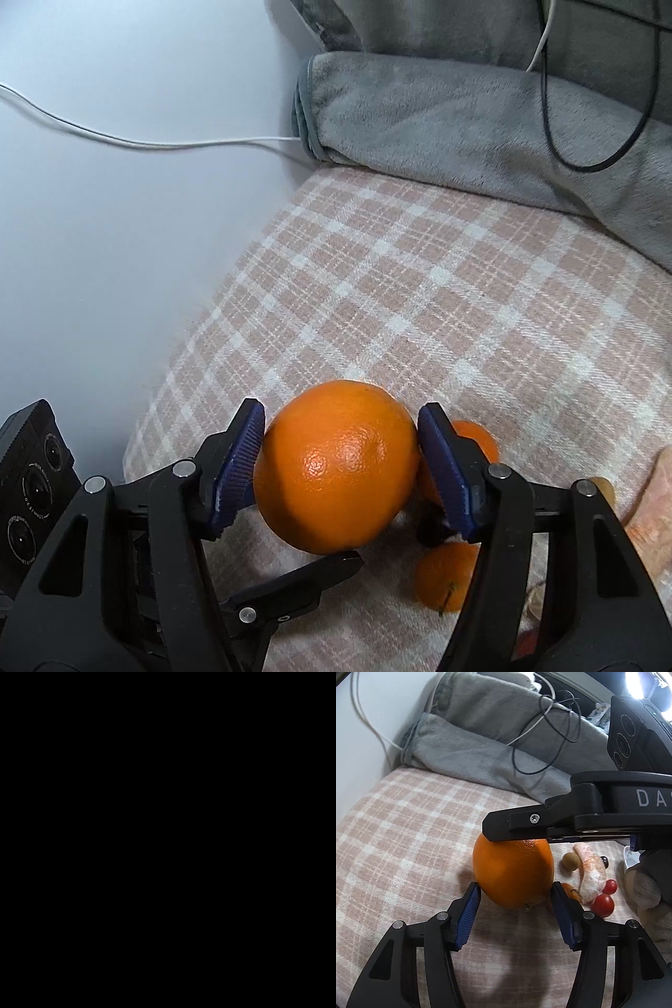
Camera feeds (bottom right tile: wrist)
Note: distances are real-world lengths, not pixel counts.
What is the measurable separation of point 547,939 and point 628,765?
0.579 feet

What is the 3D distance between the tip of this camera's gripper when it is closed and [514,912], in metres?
0.03

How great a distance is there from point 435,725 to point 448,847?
23.0 centimetres

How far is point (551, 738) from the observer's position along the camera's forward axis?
25.7 cm

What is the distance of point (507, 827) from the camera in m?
0.09

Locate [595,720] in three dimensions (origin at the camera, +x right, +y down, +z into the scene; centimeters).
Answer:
(39.2, -53.8, 47.0)

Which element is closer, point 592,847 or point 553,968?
point 553,968

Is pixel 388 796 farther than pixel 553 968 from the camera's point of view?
Yes

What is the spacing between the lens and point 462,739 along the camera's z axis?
24.1 centimetres

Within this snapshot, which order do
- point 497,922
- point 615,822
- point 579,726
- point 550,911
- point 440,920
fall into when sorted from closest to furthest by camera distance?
point 615,822 < point 440,920 < point 497,922 < point 550,911 < point 579,726

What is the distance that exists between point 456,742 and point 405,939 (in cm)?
29.0

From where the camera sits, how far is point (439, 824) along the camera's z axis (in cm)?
18.1

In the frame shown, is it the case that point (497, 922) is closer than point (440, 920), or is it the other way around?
point (440, 920)

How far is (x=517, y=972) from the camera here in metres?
0.10

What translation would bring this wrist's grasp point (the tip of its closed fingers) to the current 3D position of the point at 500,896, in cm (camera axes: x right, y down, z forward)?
(-1.2, 0.1, -2.6)

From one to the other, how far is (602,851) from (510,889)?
27.4 cm

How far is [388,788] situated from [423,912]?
0.615 ft

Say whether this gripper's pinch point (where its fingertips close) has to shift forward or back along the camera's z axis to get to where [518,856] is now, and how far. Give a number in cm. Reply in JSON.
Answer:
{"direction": "back", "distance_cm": 3.1}

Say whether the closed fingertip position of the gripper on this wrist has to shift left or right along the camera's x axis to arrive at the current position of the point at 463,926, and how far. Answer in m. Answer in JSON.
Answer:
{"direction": "left", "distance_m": 0.033}

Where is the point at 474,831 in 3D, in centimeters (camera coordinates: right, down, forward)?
(-3.7, -1.0, 19.4)

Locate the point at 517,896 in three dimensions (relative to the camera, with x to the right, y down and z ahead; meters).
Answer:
(0.008, 0.038, 0.101)

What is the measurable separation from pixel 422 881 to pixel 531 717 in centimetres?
31.0

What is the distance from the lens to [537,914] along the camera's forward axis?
0.487 feet

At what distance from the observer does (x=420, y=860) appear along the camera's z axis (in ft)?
0.47

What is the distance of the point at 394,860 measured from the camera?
0.13m

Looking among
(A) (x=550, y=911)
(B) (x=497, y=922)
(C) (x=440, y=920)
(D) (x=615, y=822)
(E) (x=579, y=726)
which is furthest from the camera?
(E) (x=579, y=726)

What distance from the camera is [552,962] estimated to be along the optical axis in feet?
0.38
